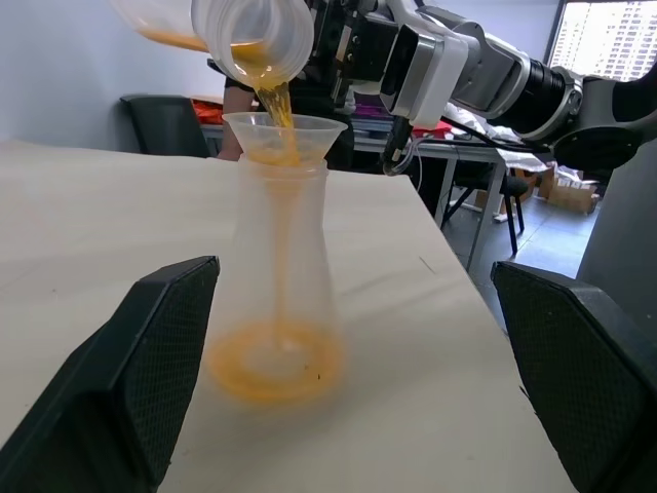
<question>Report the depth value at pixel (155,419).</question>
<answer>About 66 mm.</answer>
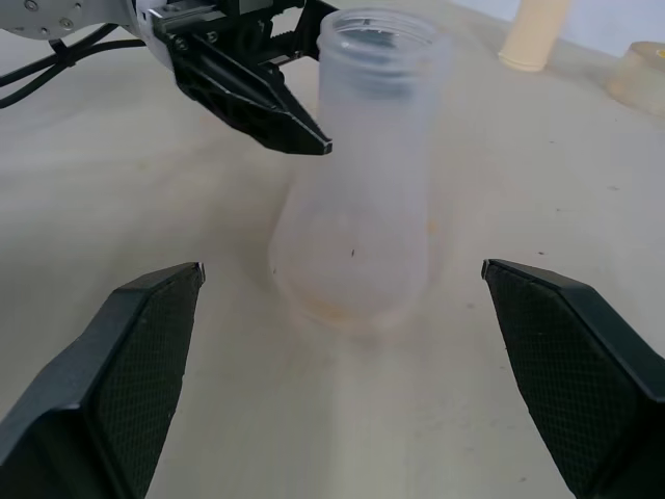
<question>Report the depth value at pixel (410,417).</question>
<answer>About 174 mm.</answer>
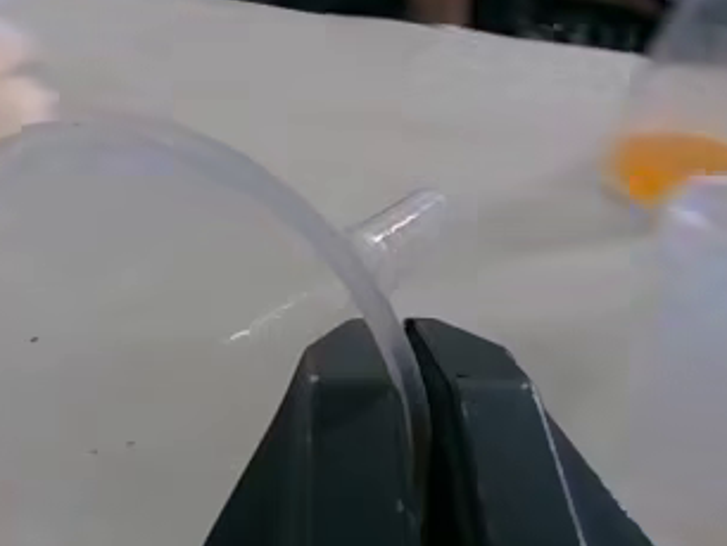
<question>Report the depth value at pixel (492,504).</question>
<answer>About 66 mm.</answer>
